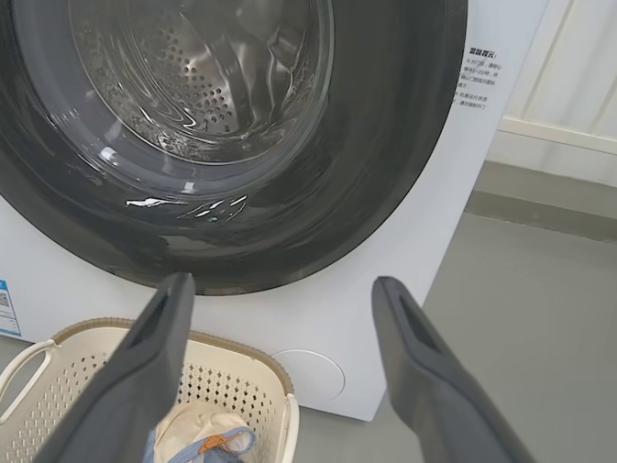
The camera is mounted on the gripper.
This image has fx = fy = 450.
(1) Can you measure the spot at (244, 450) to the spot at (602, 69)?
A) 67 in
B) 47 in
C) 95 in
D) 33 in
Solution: B
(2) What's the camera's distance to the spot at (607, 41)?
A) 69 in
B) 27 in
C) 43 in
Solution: C
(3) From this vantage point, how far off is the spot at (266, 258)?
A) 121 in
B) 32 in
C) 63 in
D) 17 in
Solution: D
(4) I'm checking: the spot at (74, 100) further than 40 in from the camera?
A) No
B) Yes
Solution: A
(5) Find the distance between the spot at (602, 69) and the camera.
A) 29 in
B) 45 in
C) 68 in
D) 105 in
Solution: B
